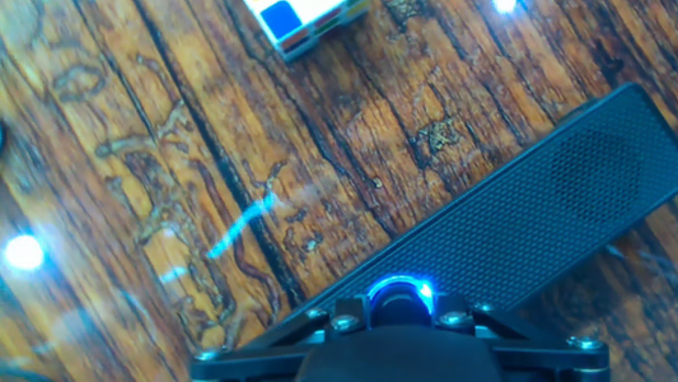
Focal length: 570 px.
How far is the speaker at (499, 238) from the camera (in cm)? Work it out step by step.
Real size ≈ 5.7 cm
Opposite edges: (466, 192), (537, 291)
Size in pixels = √((537 − 466)² + (291 − 192)²) = 122 px
Distance = focal length × real size ÷ size in pixels = 570 × 5.7 ÷ 122 = 26.6 cm
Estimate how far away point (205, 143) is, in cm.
31.6
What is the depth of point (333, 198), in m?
0.32
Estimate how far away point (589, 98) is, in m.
0.34
